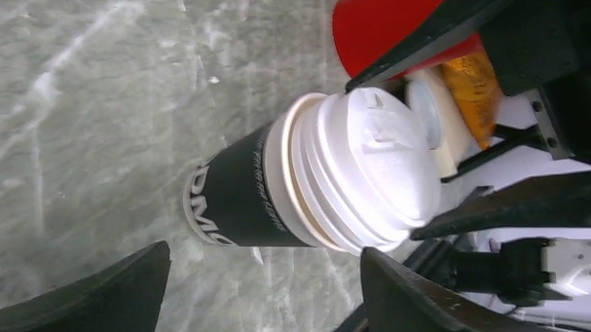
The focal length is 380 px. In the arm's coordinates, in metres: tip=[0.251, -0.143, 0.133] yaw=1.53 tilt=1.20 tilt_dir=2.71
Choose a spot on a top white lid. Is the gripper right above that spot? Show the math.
Top white lid: at (378, 157)
Spot straight below the gripper: (129, 257)
Error right in the picture ≈ 0.054 m
Error up in the picture ≈ 0.046 m
Picture right, in the arm's axes = (cos(yaw), sin(yaw)) = (cos(1.53), sin(1.53)) = (0.041, 0.999)
Picture up, in the arm's axes = (-sin(yaw), cos(yaw)) = (-0.999, 0.041)
Move = error right × picture right + error up × picture up = 0.054 × (0.041, 0.999) + 0.046 × (-0.999, 0.041) = (-0.044, 0.056) m
Goal = tip + move = (0.251, -0.143) + (-0.044, 0.056) = (0.207, -0.087) m
Length of the move = √((-0.044)² + 0.056²) = 0.071 m
Lined up (within 0.02 m)? 0.071 ≥ 0.02, so no
